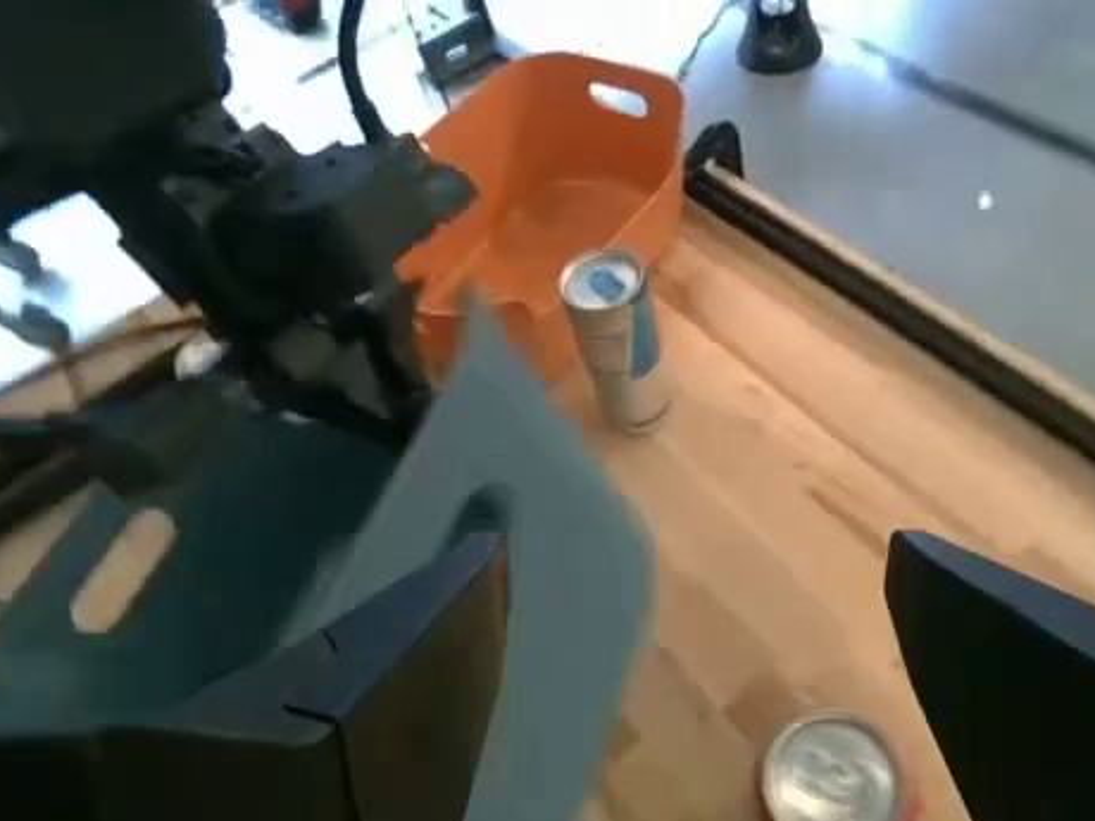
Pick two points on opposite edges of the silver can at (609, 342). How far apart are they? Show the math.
True size ≈ 5.0 cm
Endpoints: (578, 349), (655, 334)
Size in pixels = sqrt((655 - 578)^2 + (349 - 334)^2) = 78 px
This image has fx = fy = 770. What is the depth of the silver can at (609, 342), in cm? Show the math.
Depth = focal length * true size / size in pixels = 770 * 5.0 / 78 = 49.4 cm
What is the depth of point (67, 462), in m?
0.628
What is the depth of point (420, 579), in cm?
8.6
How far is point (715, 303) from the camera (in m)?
0.623
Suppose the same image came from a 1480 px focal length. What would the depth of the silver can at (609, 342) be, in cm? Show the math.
Depth = focal length * true size / size in pixels = 1480 * 5.0 / 78 = 94.9 cm
